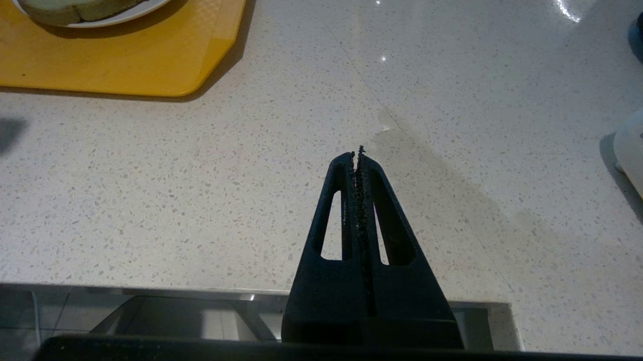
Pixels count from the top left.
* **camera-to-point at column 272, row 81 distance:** 33 centimeters.
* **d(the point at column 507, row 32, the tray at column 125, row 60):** 44 centimeters.
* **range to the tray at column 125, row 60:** 33 centimeters.
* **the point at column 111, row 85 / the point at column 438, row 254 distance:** 34 centimeters.
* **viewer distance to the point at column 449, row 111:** 33 centimeters.
